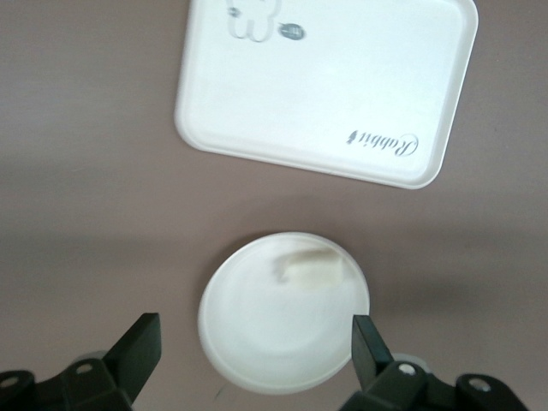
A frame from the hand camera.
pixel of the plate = (274, 335)
